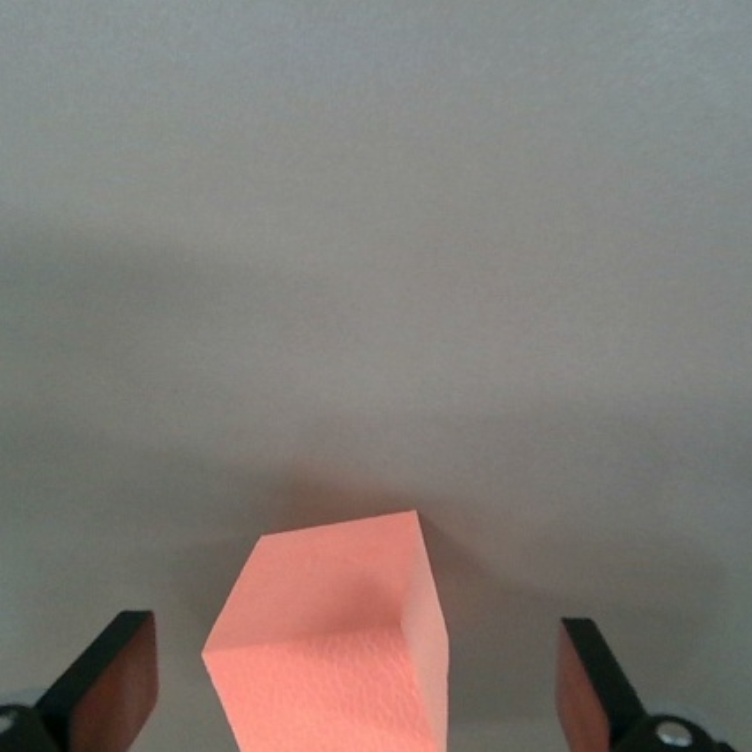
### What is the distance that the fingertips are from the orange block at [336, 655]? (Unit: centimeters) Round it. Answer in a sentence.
The orange block at [336, 655] is located 1 centimetre from the end effector's fingertips.

